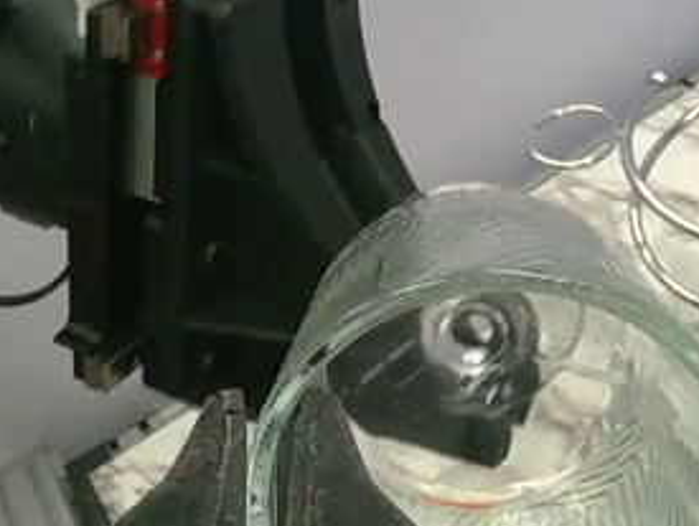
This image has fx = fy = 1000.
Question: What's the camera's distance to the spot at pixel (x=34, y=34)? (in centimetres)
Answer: 23.1cm

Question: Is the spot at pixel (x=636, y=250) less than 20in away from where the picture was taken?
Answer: no

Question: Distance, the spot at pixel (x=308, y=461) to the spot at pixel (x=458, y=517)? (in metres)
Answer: 0.085m

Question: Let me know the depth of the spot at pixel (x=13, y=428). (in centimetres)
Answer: 81.7cm

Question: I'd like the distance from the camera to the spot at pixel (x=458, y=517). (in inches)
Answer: 7.5in

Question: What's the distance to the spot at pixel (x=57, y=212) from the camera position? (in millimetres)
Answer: 234mm

